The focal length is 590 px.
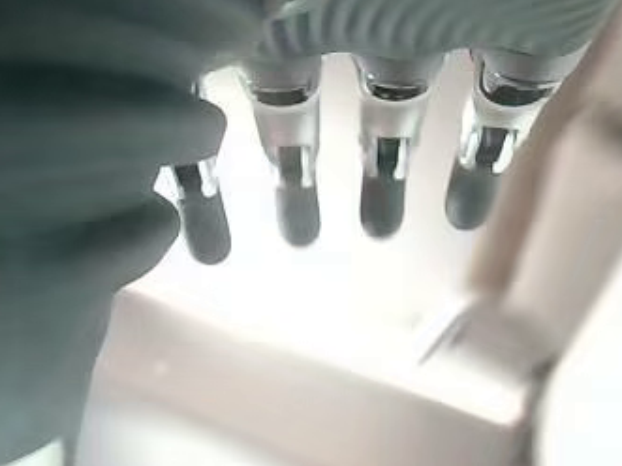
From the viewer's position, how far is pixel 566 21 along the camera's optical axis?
0.08 m

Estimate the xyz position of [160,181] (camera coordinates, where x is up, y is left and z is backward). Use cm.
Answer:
(1.0, 3.1, -12.6)

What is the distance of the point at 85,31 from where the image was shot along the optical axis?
4.7 centimetres

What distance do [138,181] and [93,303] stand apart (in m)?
0.01

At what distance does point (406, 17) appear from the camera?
0.08m

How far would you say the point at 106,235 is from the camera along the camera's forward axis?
5.6cm

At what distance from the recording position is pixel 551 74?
9.6 cm

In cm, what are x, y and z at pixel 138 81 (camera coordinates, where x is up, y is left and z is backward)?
(1.2, 1.4, -5.2)

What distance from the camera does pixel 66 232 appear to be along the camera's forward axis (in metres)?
0.05

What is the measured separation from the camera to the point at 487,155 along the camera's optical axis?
14.0 centimetres

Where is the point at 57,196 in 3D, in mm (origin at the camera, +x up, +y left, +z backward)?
(3, 21, -51)

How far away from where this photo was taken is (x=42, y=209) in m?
0.05

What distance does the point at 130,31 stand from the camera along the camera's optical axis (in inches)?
1.94
